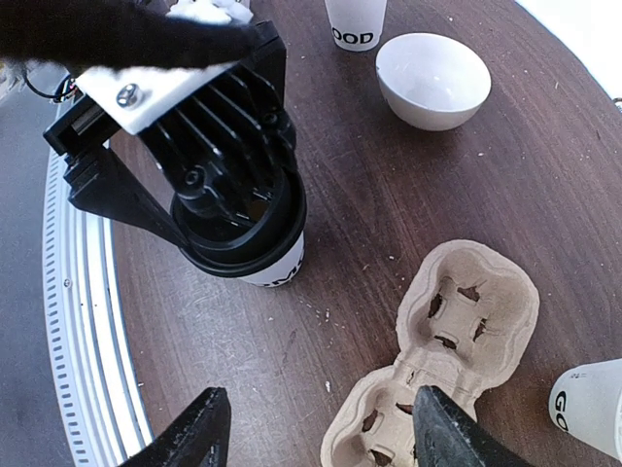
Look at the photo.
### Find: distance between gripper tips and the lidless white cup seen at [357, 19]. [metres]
0.388 metres

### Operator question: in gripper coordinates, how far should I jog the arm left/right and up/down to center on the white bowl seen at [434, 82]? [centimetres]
right: 13.0 centimetres, up: 10.8 centimetres

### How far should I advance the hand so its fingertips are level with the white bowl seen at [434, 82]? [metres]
0.304 metres

